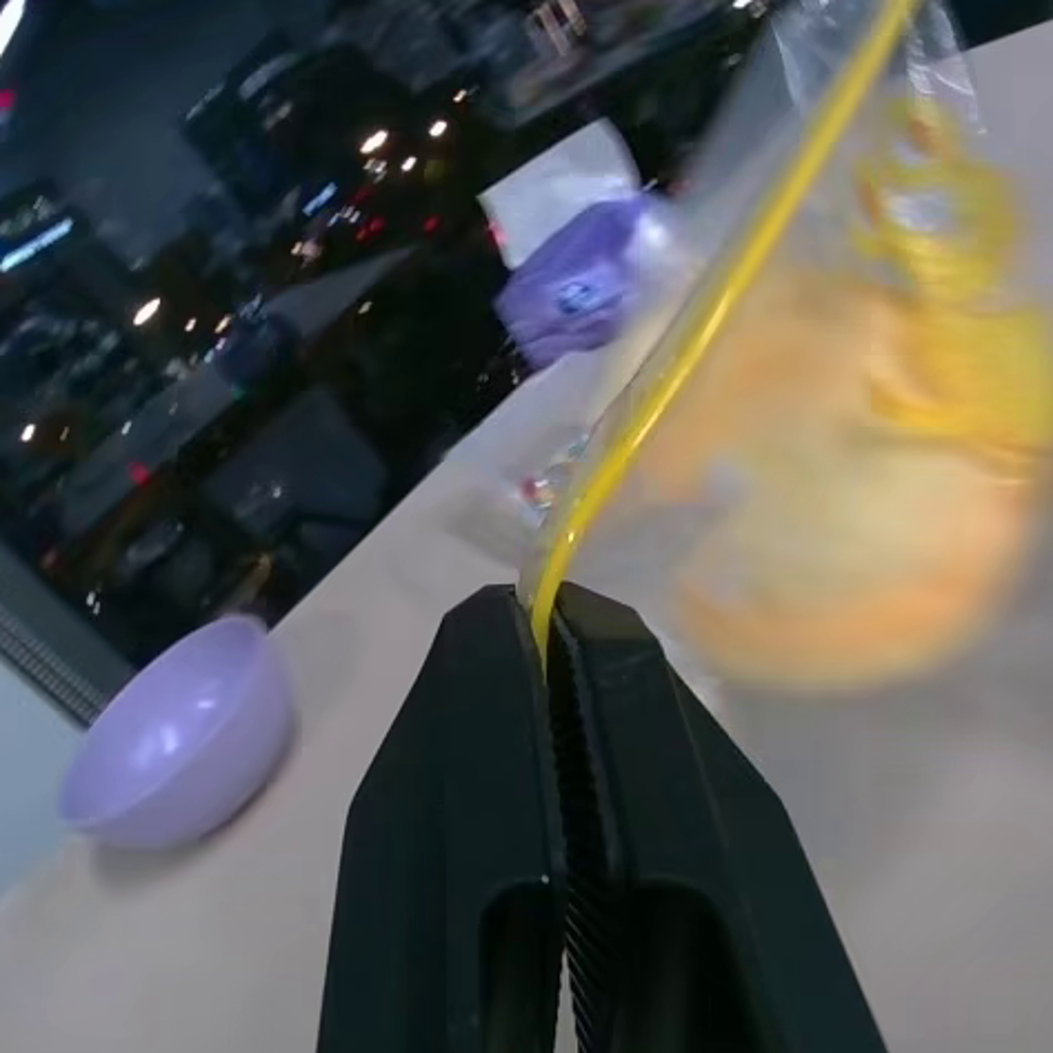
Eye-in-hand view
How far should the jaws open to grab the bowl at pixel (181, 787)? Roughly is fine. 12 cm
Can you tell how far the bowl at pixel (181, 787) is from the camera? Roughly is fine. 40 cm
